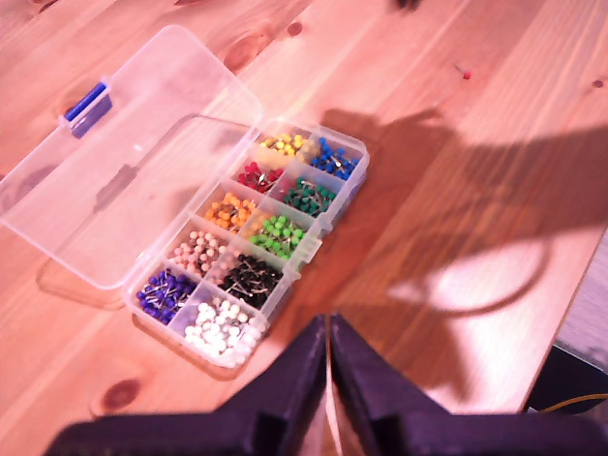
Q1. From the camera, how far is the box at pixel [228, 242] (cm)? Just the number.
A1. 21.5

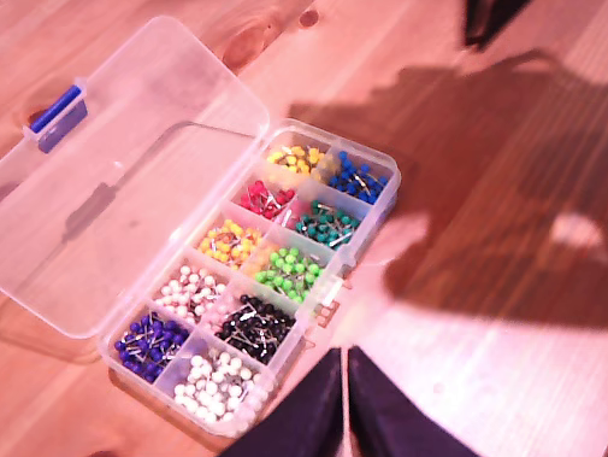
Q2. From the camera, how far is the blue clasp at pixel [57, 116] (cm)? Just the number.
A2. 21.2

